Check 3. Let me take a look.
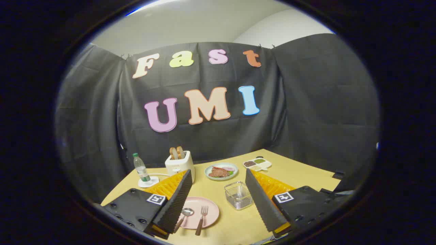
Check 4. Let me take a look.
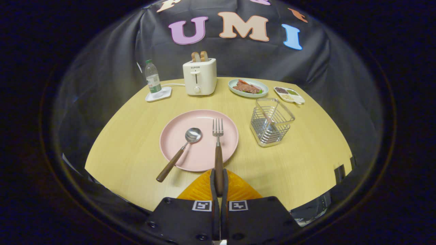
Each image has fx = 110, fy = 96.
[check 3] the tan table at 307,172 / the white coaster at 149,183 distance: 34.7 inches
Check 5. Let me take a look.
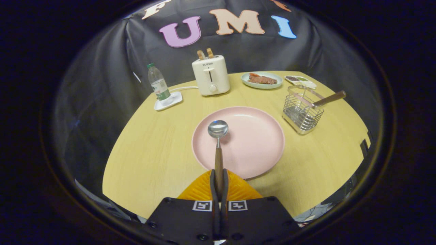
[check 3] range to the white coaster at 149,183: 18.3 inches
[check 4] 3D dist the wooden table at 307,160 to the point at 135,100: 33.2 inches
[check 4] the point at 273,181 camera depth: 8.3 inches
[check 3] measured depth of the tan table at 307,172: 16.4 inches
